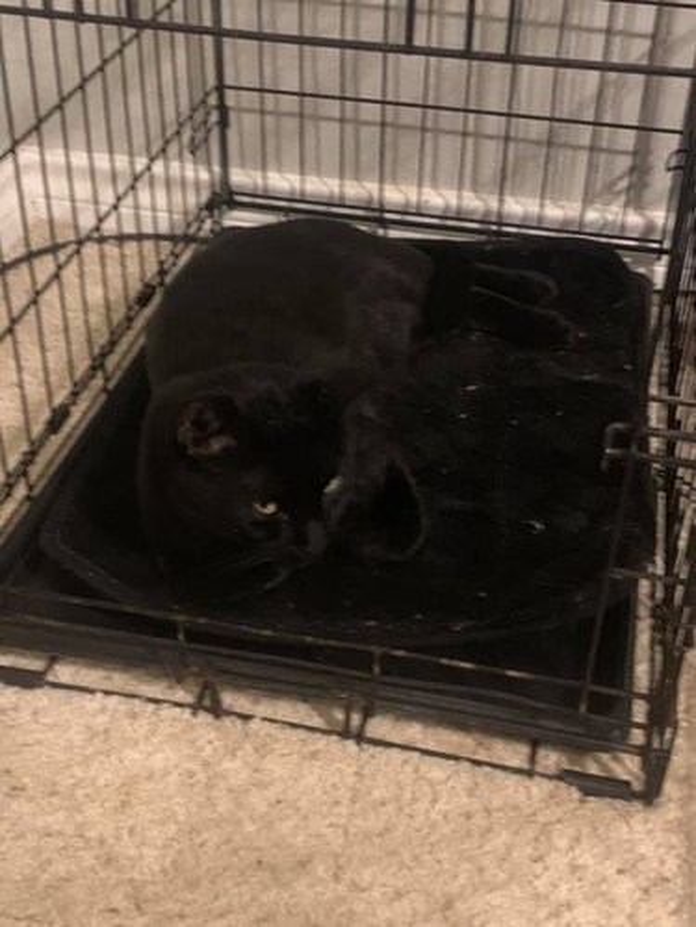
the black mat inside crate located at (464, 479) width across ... 0.4 metres
